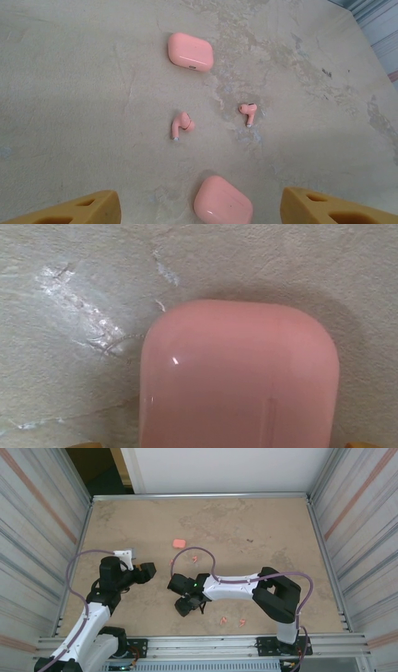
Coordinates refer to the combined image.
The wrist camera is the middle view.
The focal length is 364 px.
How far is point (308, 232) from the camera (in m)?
0.087
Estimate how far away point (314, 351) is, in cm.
7.6
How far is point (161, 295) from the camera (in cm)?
9.3
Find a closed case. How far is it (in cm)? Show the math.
Position in the image: (239, 423)
Edges: (139, 415), (330, 432)
Apparent size = sqrt((330 - 139)**2 + (432 - 415)**2) = 192 px
Physical size ~ 4.3 cm
Distance from the camera = focal length * physical size / apparent size = 364 * 4.3 / 192 = 8.2 cm
